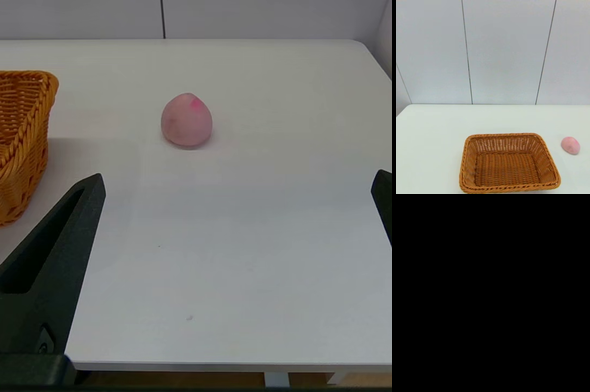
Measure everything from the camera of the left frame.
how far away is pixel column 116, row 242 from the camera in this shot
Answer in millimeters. 311
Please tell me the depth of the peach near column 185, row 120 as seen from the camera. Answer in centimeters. 39.5
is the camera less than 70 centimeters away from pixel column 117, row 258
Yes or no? Yes.
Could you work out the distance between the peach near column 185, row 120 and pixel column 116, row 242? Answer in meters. 0.162
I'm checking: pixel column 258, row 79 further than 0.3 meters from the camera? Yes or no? Yes.
